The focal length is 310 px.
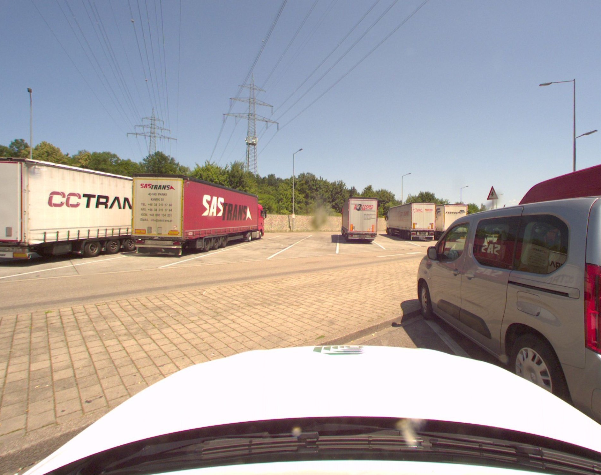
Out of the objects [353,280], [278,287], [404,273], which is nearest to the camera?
[278,287]

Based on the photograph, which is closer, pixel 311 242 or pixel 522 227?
pixel 522 227

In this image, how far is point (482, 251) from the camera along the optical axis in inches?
133

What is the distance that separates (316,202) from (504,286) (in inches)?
2146

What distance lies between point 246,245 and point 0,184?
13.5m

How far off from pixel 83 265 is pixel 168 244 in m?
3.51

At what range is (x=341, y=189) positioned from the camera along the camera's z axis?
60.7m

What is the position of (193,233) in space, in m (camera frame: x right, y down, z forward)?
(-5.47, -0.22, 16.87)

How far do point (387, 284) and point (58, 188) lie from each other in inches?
548

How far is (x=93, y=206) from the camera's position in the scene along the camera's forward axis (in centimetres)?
1568

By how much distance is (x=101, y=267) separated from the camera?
1311 cm

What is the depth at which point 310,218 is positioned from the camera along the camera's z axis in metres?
51.8

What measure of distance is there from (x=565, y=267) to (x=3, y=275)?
48.9ft

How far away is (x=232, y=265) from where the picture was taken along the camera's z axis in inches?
522

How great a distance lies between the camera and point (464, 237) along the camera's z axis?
12.1 feet

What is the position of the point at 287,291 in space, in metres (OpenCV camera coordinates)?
(-0.24, 1.16, 6.88)

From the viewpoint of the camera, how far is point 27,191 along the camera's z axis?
12.7 meters

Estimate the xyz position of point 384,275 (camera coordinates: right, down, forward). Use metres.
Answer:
(2.49, 1.09, 8.90)

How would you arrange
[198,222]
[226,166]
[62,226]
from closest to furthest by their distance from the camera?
[62,226] → [198,222] → [226,166]

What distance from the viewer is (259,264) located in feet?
44.2

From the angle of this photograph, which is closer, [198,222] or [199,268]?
[199,268]

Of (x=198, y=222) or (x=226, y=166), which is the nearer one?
(x=198, y=222)

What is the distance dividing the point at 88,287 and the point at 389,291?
25.4 ft
